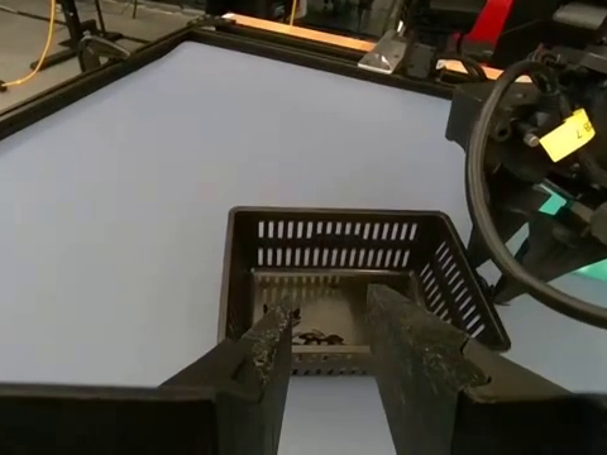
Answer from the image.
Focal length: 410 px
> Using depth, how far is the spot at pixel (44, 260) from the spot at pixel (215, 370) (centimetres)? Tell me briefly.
approx 29.8 cm
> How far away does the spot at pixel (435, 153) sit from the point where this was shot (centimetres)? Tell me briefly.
Somewhere near 46.1 cm.
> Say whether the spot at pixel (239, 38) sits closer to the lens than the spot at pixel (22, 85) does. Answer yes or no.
yes
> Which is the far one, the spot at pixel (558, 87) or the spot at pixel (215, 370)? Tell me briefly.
The spot at pixel (558, 87) is further away.
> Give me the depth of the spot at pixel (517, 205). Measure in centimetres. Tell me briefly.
Somewhere near 29.0 cm.
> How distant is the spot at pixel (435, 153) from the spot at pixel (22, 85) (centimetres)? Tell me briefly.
Straight line: 287.9 cm.
